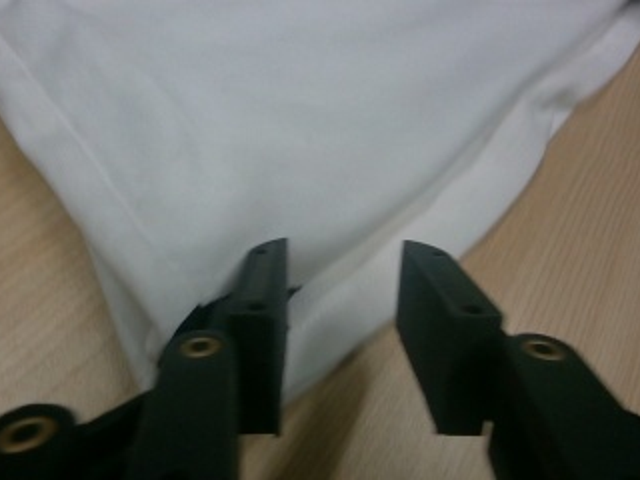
Can you tell if the cloth located at (x=279, y=121) is more than 8 cm away from the camera? Reply YES or NO.
Answer:
YES.
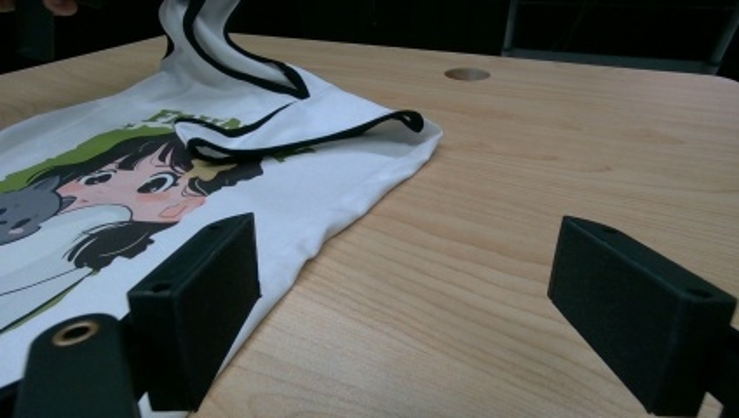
Can you tell if the chest located at (x=288, y=114) is more than 10 cm away from the camera? Reply YES or NO.
Answer:
YES.
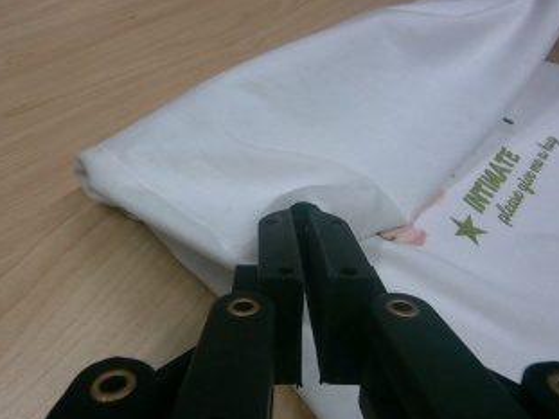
Can you tell if the lettering located at (x=509, y=189) is more than 30 cm away from the camera? Reply YES or NO.
Answer:
NO.
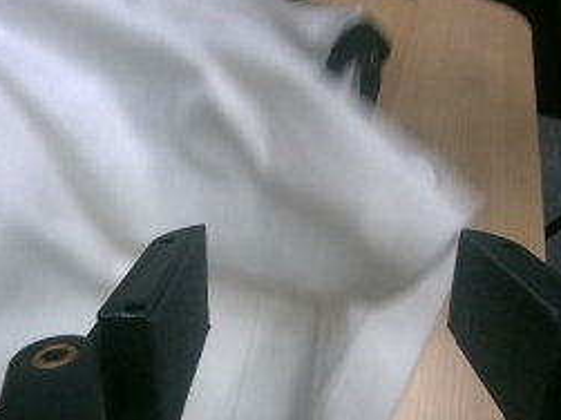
Can you tell if the cloth located at (x=88, y=166) is more than 10 cm away from the camera? Reply YES or NO.
Answer:
YES.
